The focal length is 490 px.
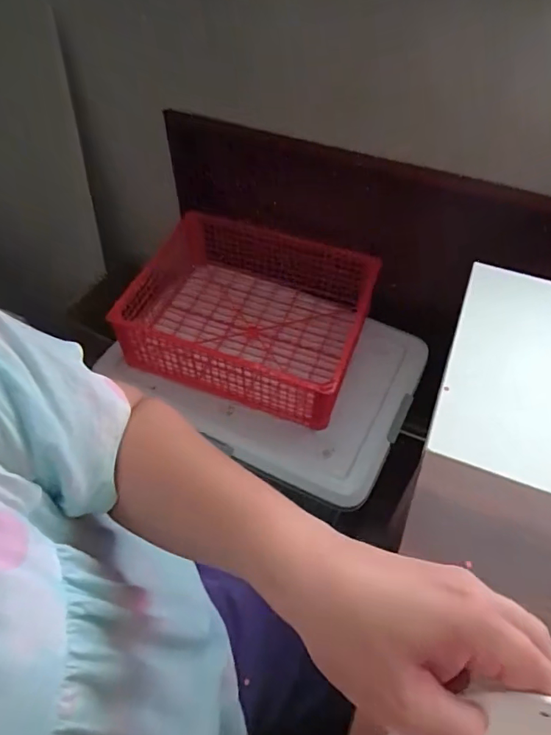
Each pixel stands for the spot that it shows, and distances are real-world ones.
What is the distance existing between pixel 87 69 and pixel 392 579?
0.986 metres

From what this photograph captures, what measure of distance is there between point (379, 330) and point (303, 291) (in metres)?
0.189

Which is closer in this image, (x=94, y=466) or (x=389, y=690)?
(x=389, y=690)

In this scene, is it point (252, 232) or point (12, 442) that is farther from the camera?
point (252, 232)

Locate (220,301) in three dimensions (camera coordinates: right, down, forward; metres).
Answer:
(-0.122, -0.148, 1.082)

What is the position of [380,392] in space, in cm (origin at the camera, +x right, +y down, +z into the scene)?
(20.7, 5.0, 96.0)

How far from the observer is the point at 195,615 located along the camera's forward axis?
0.434m

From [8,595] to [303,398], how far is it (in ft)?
2.308

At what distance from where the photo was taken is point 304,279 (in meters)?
1.079

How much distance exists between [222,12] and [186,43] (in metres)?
0.116

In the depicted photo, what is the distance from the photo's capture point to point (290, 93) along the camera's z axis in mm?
731

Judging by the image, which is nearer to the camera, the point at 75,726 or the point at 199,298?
the point at 75,726

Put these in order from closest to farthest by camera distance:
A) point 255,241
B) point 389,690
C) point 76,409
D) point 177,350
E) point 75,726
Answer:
1. point 389,690
2. point 75,726
3. point 76,409
4. point 177,350
5. point 255,241

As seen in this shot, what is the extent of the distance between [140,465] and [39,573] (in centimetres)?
8.7

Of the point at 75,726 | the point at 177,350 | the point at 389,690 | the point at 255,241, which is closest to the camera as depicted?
the point at 389,690

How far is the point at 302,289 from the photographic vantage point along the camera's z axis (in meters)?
1.090

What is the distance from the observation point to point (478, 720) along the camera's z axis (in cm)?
20.2

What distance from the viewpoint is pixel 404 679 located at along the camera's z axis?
0.196 metres

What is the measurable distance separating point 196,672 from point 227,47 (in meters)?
0.745

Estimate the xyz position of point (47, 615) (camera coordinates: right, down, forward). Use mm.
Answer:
(-109, 119, 232)

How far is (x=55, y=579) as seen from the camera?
0.245 m

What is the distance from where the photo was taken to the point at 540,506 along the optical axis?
0.409m

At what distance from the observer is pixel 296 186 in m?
0.887
